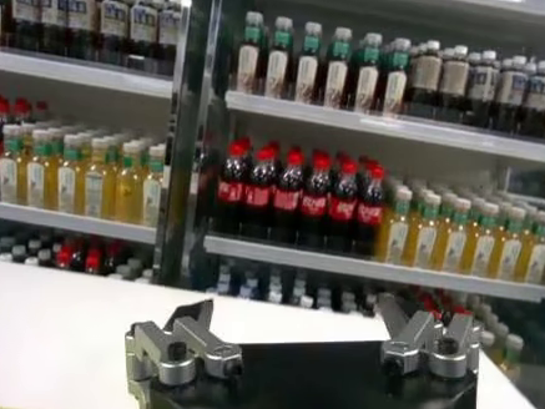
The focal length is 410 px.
Tell me if the point at 231,210 is farther away than the point at 54,393. -> yes
Quick check: how far is the point at 111,121 from the point at 95,60? (Unit: metres) A rough figure will do. Leave out the unit. -> 0.31
camera distance: the point at 95,60 less than the point at 111,121? -> yes
please estimate depth for the point at 428,15
(Unit: metres) A rough figure will do. Leave out the unit. -> 1.12
What's the depth of the point at 463,13 in this frame? (Unit: metres) A rough figure will do. Leave out the unit. -> 1.05
